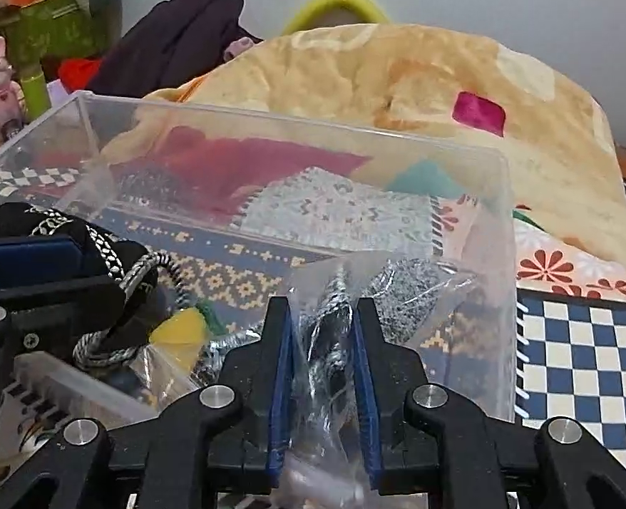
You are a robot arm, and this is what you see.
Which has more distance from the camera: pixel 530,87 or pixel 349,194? pixel 530,87
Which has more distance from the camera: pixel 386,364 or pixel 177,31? pixel 177,31
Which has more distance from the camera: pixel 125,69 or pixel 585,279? pixel 125,69
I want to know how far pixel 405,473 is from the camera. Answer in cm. 6.9cm
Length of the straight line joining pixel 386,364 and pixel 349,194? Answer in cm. 14.5cm
